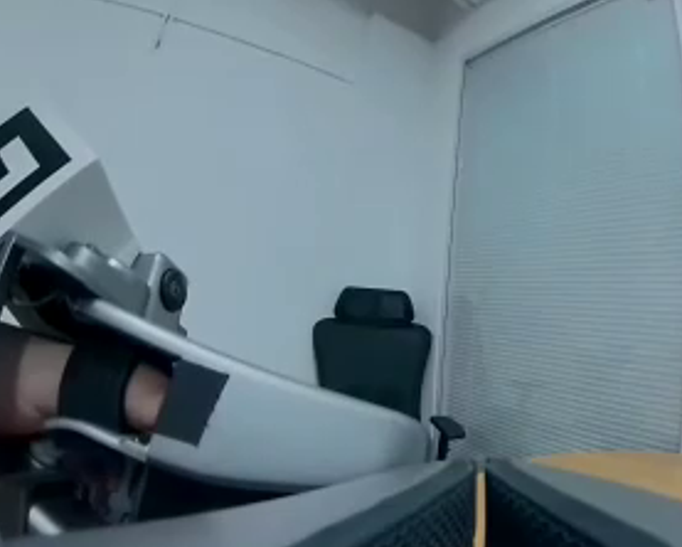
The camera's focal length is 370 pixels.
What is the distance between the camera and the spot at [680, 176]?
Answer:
approximately 752mm
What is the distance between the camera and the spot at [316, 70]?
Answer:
approximately 1700mm
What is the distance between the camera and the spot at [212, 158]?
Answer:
approximately 1551mm
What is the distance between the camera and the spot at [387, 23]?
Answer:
approximately 1835mm
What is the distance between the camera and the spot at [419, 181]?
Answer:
approximately 1882mm
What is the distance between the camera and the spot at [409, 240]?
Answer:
approximately 1853mm
